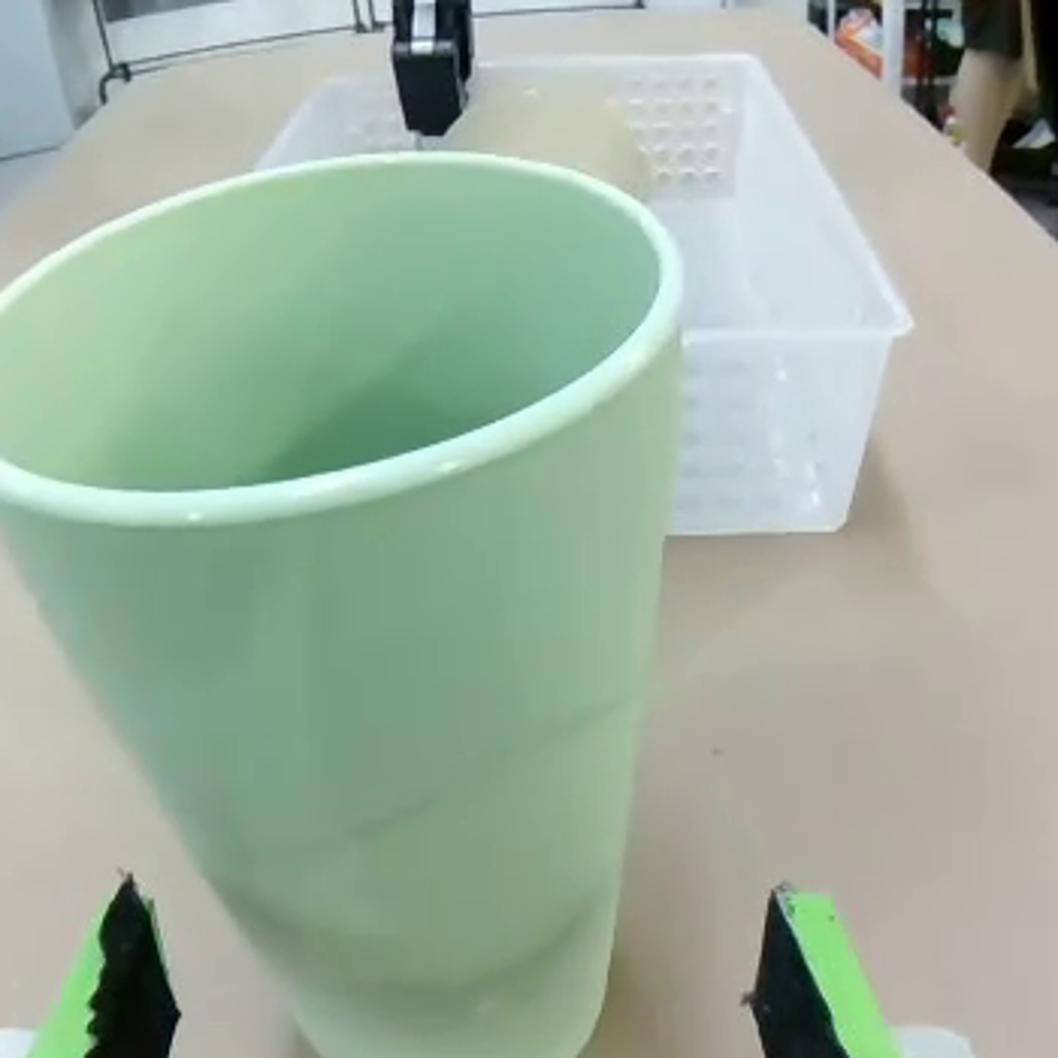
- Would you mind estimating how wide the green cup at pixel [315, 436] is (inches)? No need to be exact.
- 3 inches
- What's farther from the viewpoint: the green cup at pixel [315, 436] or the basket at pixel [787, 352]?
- the basket
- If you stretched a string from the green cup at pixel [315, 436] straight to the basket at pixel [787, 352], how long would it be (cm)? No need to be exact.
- 15 centimeters
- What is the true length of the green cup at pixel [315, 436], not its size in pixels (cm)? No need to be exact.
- 12 centimeters
